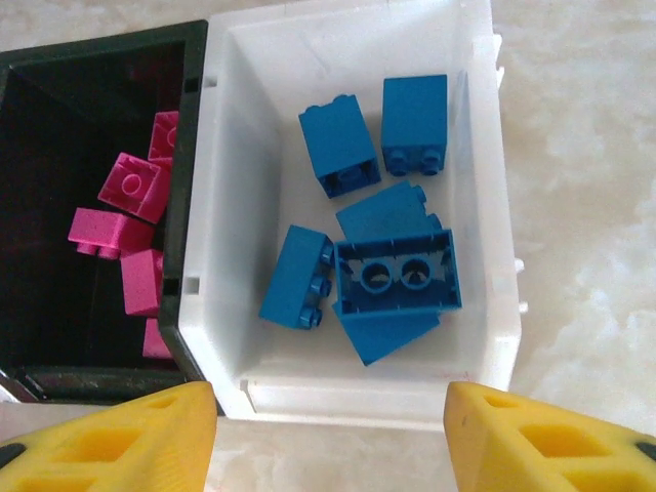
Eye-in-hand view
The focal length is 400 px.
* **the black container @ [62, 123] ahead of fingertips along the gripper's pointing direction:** 17 centimeters
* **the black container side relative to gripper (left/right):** left
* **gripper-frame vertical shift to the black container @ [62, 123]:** up by 4 centimeters
